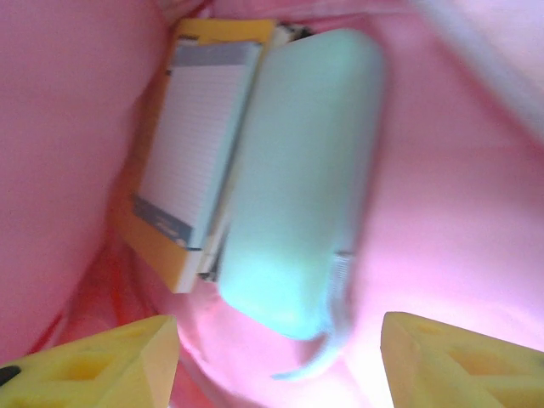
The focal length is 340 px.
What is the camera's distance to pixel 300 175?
7.28 inches

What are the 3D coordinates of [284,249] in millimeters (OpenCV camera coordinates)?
(7, 23, 183)

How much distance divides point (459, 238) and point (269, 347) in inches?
5.39

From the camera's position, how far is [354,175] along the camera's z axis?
0.180 meters

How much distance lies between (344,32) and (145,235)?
209 millimetres

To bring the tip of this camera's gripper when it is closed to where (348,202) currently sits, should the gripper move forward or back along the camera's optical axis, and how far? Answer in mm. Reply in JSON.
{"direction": "forward", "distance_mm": 85}

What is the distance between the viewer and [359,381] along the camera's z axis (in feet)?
0.601

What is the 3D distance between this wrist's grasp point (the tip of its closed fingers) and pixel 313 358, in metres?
0.122

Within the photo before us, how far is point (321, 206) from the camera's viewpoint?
0.176m

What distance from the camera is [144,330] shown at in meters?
0.080

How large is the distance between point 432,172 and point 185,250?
0.167 m

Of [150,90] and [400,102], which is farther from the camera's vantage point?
[150,90]

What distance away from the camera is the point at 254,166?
20.9 cm

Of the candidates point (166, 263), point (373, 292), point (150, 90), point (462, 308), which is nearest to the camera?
point (462, 308)

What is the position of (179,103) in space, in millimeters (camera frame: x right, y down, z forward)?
(-73, -83, 267)

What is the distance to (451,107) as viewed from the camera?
17.1cm

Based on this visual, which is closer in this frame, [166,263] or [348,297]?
[348,297]

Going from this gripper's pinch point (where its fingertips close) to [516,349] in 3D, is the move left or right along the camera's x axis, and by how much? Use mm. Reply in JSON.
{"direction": "right", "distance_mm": 48}

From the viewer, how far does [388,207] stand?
0.604 ft

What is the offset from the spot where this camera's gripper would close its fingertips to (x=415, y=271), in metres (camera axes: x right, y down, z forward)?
(0.072, -0.002, 0.079)

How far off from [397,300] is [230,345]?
0.131 m

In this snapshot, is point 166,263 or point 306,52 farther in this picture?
point 166,263

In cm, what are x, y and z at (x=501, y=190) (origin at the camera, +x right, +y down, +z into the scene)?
(10.6, -0.8, 15.4)

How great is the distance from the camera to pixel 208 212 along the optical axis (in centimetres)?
23.6

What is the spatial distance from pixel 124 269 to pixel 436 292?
279 mm

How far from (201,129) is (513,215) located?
0.195 meters

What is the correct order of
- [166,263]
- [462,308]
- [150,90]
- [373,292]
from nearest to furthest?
[462,308] → [373,292] → [166,263] → [150,90]
